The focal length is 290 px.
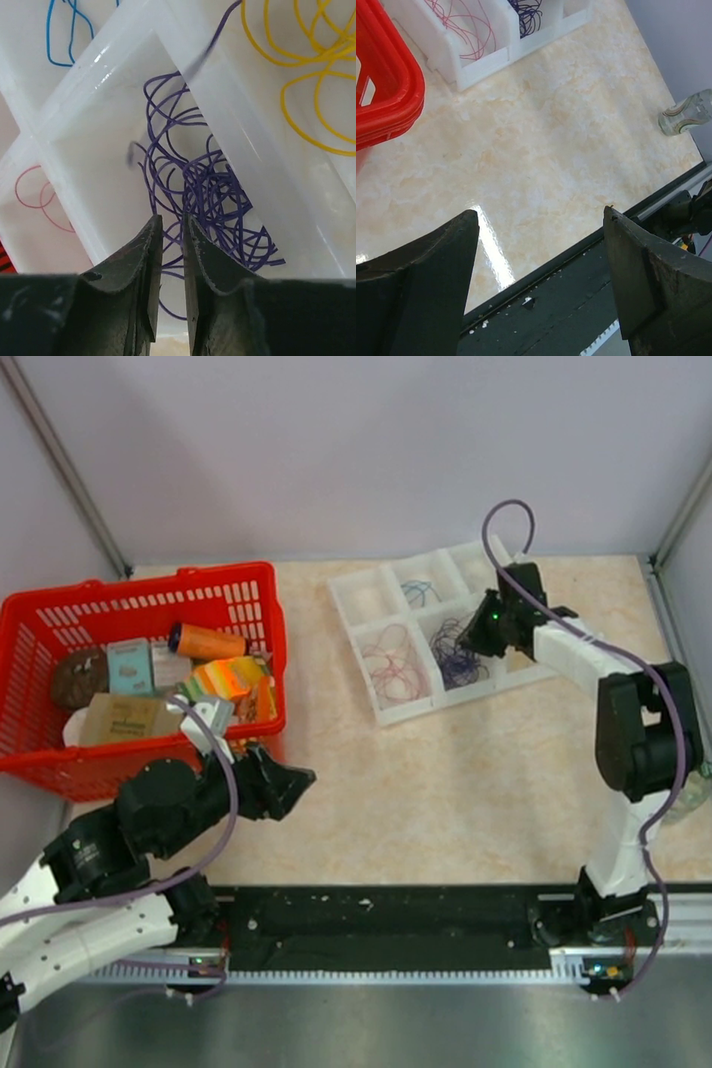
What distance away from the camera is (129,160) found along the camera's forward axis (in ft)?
0.675

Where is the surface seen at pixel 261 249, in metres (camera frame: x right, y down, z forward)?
(0.057, 0.049, 0.197)

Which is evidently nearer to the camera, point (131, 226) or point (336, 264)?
point (336, 264)

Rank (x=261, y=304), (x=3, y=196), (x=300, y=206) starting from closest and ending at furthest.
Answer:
(x=261, y=304) → (x=300, y=206) → (x=3, y=196)

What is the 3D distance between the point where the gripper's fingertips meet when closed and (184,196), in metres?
0.066

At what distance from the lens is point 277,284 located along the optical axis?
0.110 feet

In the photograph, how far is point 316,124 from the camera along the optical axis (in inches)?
6.39

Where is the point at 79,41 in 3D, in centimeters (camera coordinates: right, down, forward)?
(-7.2, -9.9, 21.2)

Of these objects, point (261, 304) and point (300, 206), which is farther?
point (300, 206)

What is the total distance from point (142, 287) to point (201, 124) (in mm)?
144

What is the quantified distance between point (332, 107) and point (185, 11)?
97 mm

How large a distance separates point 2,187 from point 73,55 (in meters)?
0.128

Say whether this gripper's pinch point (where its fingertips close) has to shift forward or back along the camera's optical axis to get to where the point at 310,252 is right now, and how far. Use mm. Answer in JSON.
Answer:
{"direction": "back", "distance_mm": 39}

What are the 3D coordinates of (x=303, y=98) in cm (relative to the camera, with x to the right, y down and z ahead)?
(7.0, -4.4, 16.0)

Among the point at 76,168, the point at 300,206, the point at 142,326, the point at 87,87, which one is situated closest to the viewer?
the point at 142,326

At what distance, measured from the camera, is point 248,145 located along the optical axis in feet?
0.369

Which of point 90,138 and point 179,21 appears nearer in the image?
point 179,21

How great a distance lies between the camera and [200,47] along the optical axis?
0.374 feet

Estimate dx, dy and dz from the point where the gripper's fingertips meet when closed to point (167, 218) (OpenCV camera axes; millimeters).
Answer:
(-6, 10, 75)

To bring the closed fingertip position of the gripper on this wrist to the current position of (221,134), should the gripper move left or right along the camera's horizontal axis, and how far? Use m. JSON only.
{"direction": "right", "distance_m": 0.020}

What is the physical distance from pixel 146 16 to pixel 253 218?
13.6cm

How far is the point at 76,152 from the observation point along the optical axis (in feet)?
0.585

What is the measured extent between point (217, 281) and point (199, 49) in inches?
3.46

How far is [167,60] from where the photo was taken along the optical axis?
14.2 cm

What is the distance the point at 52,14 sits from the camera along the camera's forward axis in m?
0.200

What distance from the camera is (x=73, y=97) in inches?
6.18
